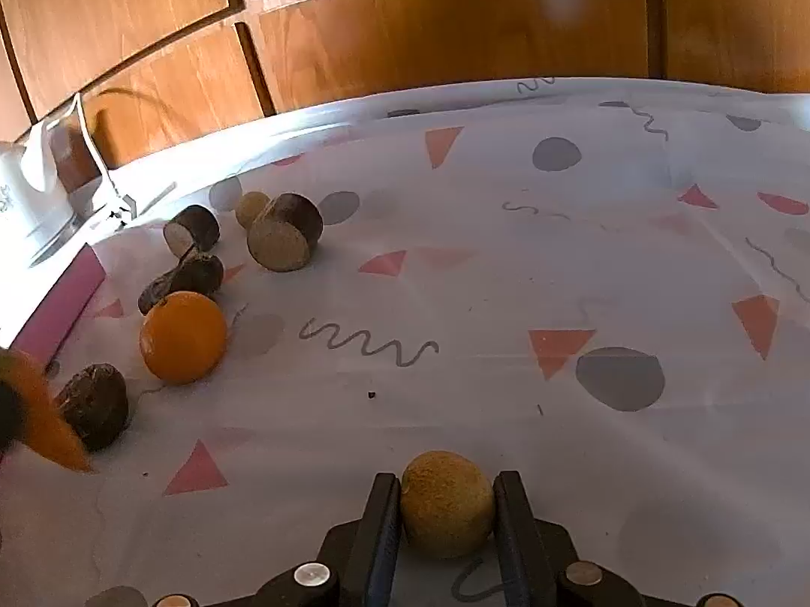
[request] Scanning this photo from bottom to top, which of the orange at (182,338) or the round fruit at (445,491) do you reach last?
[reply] the orange
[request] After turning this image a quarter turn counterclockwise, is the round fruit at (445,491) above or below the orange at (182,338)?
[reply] above
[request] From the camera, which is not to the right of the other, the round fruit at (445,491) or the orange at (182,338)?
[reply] the orange
